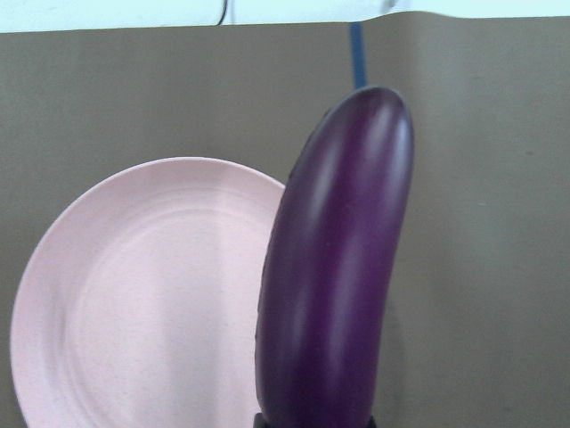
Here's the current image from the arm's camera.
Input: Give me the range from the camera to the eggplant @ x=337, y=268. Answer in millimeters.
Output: Estimated at 114 mm.
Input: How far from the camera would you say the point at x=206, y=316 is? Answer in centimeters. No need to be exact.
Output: Looks like 30 cm.
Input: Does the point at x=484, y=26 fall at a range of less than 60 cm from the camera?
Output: Yes.
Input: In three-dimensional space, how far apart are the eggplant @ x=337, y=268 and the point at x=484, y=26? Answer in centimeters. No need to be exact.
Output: Around 34 cm, point to point.
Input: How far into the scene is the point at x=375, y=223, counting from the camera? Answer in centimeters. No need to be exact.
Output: About 12 cm.
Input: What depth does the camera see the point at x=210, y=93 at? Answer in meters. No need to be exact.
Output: About 0.35 m.
